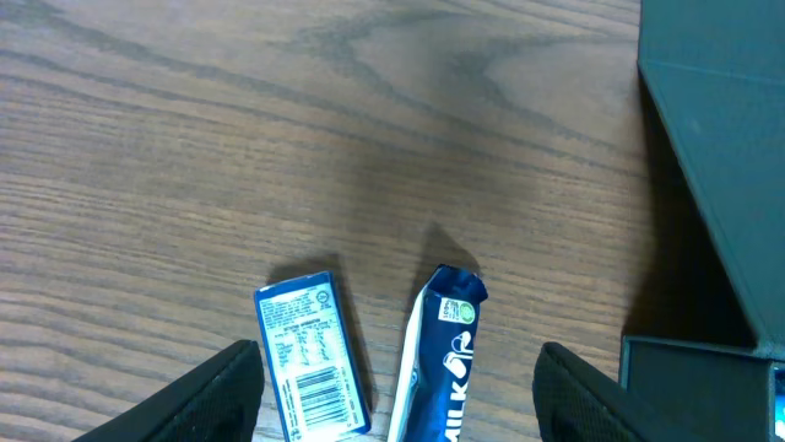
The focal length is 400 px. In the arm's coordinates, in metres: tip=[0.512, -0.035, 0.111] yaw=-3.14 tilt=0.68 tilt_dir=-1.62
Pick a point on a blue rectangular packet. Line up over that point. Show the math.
Blue rectangular packet: pixel (426, 418)
Where the gripper would land: (384, 334)
Error right in the image ≈ 0.020 m
Error up in the image ≈ -0.035 m
Image right, in the arm's axes = (cos(yaw), sin(yaw)) = (cos(-3.14), sin(-3.14)) = (-1.000, -0.002)
Image up, in the arm's axes = (-sin(yaw), cos(yaw)) = (0.002, -1.000)
Move = error right * image right + error up * image up = 0.020 * (-1.000, -0.002) + (-0.035) * (0.002, -1.000) = (-0.020, 0.035) m
New position = tip + move = (0.512, -0.035) + (-0.020, 0.035) = (0.492, 0.000) m
Length of the move = sqrt((-0.020)^2 + 0.035^2) = 0.040 m
Lined up before moving (within 0.02 m)? 0.040 >= 0.02, so no
